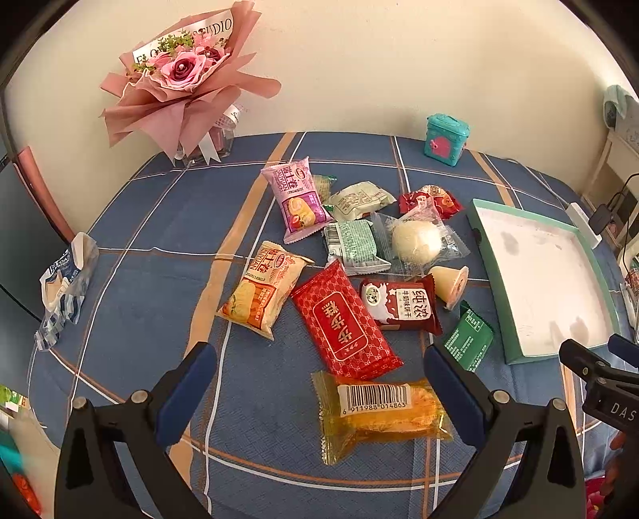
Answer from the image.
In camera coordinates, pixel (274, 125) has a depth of 19.0 inches.
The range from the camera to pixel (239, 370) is 8.0 inches.
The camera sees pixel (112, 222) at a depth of 14.1 inches.
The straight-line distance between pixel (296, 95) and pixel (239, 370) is 20.3 inches.
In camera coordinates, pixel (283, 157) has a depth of 16.3 inches.
